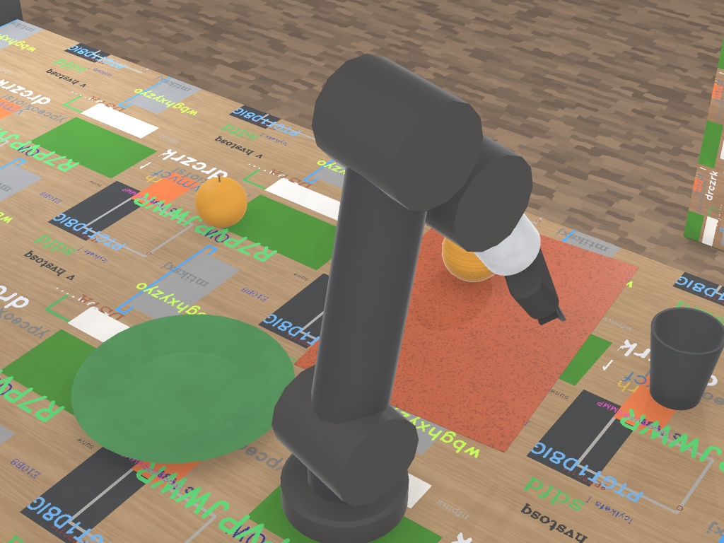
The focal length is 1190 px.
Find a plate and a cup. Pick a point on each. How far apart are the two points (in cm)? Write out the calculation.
Plate: at (181, 388), depth ≈ 135.7 cm
Cup: at (679, 368), depth ≈ 129.5 cm
Offset across the image ≈ 55.0 cm
Depth offset = 135.7 − 129.5 = 6.2 cm
Total distance = √(offset across the image² + depth offset²) = √(55.0² + 6.2²) = 55.3 cm
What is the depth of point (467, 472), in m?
1.260
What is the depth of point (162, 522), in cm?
120.2
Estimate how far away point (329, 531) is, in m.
1.163
